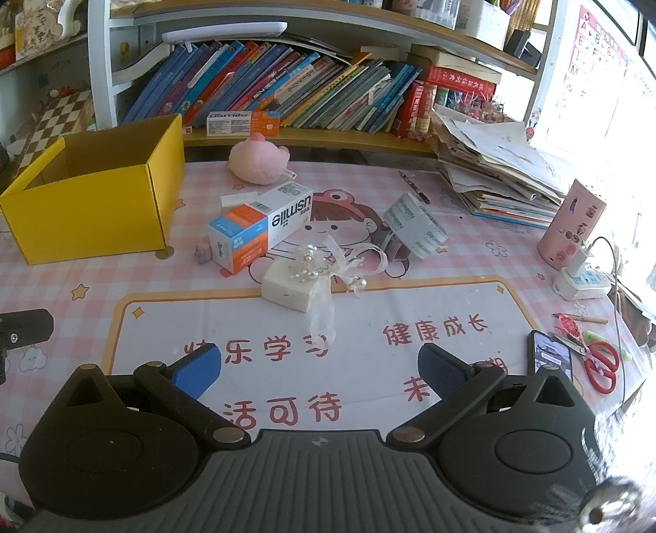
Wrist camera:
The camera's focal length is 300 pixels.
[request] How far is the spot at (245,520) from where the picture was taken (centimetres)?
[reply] 3.4 centimetres
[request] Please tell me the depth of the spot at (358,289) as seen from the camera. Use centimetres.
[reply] 34.2 centimetres
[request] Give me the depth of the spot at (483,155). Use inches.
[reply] 17.0 inches
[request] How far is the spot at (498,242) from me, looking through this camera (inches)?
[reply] 18.5 inches
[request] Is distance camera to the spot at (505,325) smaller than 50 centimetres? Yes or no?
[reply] Yes
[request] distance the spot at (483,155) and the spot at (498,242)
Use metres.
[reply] 0.155 metres
